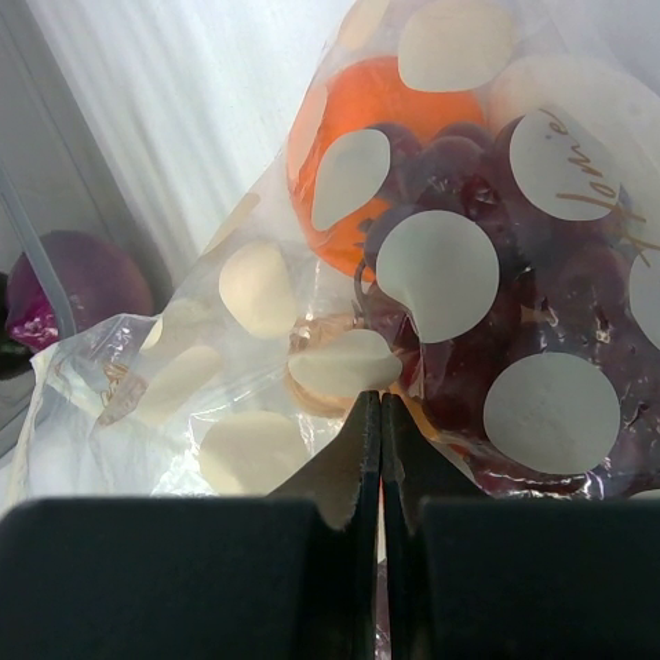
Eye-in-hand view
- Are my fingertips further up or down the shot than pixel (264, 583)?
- Up
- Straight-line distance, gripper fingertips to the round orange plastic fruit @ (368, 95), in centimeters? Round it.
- About 8cm
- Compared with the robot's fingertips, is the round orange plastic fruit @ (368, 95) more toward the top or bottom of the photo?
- Top
